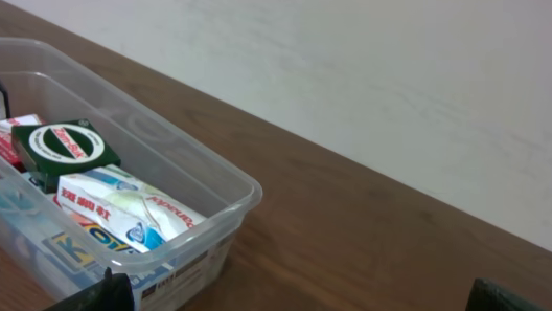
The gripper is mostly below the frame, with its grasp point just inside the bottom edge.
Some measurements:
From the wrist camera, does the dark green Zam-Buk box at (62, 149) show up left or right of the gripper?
left
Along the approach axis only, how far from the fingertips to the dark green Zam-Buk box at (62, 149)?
205 mm
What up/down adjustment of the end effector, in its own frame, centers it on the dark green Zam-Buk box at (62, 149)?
down: 27 mm
